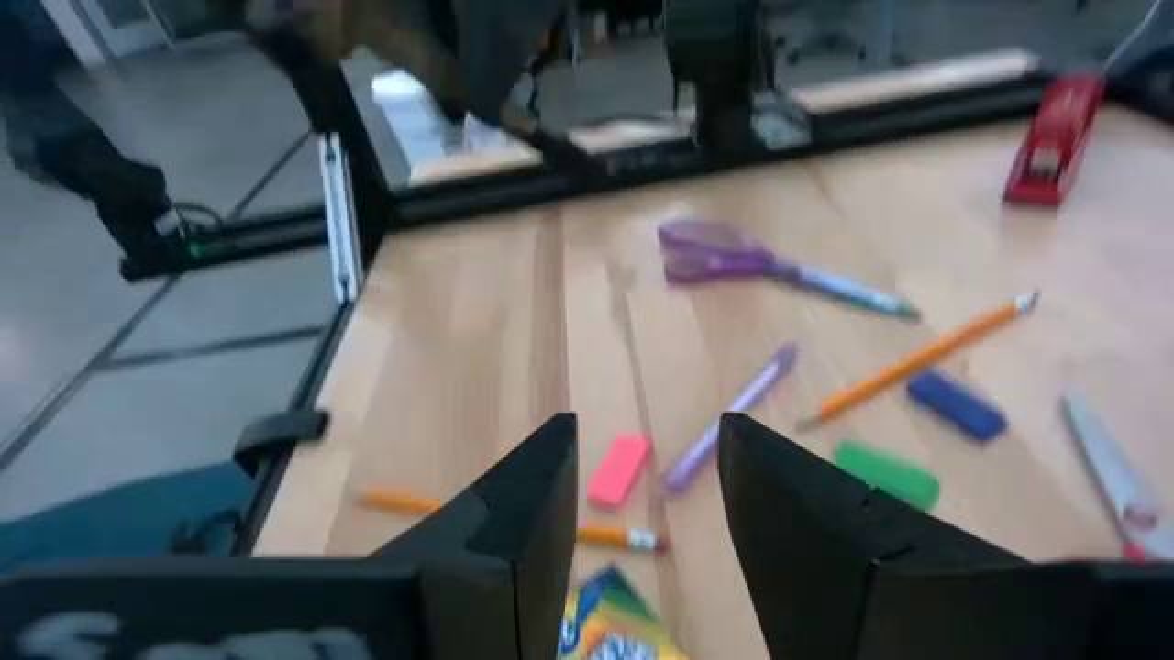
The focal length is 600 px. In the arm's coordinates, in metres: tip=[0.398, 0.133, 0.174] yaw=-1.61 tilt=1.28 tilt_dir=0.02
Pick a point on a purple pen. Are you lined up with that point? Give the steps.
Purple pen: at (679, 477)
Spot straight below the gripper: below the image
Error right in the image: about 0.004 m
Error up in the image: about 0.127 m
Image right, in the arm's axes = (cos(yaw), sin(yaw)) = (cos(-1.61), sin(-1.61)) = (-0.039, -0.999)
Image up, in the arm's axes = (-sin(yaw), cos(yaw)) = (0.999, -0.039)
Move = error right * image right + error up * image up = 0.004 * (-0.039, -0.999) + 0.127 * (0.999, -0.039) = (0.127, -0.009) m
New position = tip + move = (0.398, 0.133) + (0.127, -0.009) = (0.525, 0.124) m
Distance to move = sqrt(0.127^2 + (-0.009)^2) = 0.127 m
Lined up (within 0.02 m)? 0.127 >= 0.02, so no
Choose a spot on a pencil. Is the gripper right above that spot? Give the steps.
Pencil: at (1020, 305)
Spot straight below the gripper: below the image
Error right in the image: about 0.231 m
Error up in the image: about 0.230 m
Image right, in the arm's axes = (cos(yaw), sin(yaw)) = (cos(-1.61), sin(-1.61)) = (-0.039, -0.999)
Image up, in the arm's axes = (-sin(yaw), cos(yaw)) = (0.999, -0.039)
Move = error right * image right + error up * image up = 0.231 * (-0.039, -0.999) + 0.230 * (0.999, -0.039) = (0.221, -0.240) m
New position = tip + move = (0.398, 0.133) + (0.221, -0.240) = (0.619, -0.107) m
Distance to move = sqrt(0.221^2 + (-0.240)^2) = 0.326 m
Lined up (within 0.02 m)? 0.326 >= 0.02, so no
